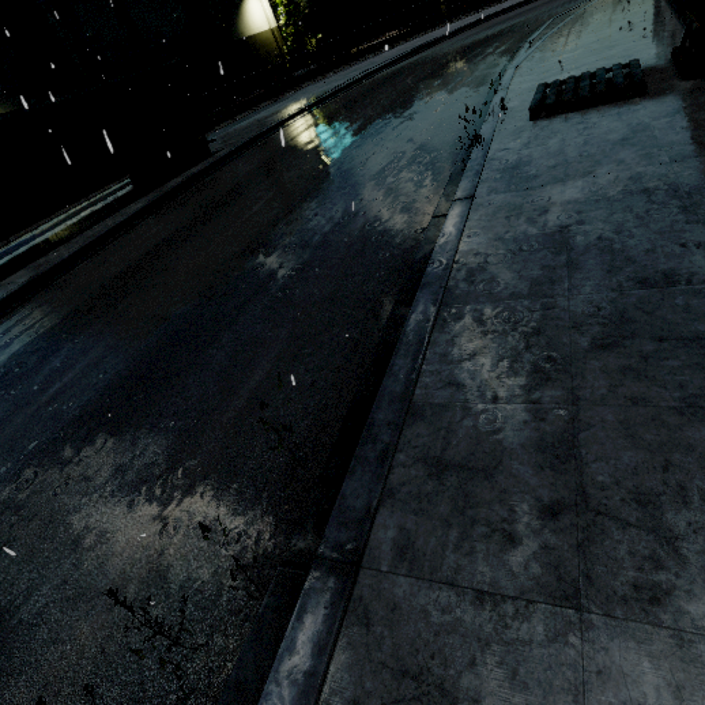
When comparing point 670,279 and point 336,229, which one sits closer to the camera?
point 670,279

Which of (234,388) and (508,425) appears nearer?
(508,425)

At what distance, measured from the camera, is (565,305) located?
3.94 metres

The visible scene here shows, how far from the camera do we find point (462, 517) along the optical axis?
2.81 meters

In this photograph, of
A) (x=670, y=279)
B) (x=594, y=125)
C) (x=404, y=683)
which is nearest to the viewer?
(x=404, y=683)

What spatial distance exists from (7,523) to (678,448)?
6.14 meters

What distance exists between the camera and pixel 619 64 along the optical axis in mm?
8447

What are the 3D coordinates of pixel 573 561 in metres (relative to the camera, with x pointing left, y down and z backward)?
(-1.22, 1.14, -2.39)

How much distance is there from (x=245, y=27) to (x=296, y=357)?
187ft

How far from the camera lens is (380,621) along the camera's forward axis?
8.32ft

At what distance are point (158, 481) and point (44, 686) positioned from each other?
64.2 inches

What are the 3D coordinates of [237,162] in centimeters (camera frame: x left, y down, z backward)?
(453, -757, -1713)

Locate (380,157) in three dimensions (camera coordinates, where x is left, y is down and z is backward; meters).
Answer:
(-0.73, -5.03, -10.90)

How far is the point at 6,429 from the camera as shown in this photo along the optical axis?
6466 millimetres

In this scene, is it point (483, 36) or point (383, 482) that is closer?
point (383, 482)

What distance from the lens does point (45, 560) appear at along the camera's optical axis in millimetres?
4232

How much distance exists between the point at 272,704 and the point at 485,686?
1112 mm

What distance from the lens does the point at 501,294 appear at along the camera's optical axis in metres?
4.40

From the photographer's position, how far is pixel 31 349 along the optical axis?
28.3ft

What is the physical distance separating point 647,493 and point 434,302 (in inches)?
106

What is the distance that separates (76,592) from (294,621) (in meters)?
2.27

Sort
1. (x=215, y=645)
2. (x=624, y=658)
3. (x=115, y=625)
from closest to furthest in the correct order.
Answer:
(x=624, y=658) < (x=215, y=645) < (x=115, y=625)

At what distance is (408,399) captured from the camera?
372 cm
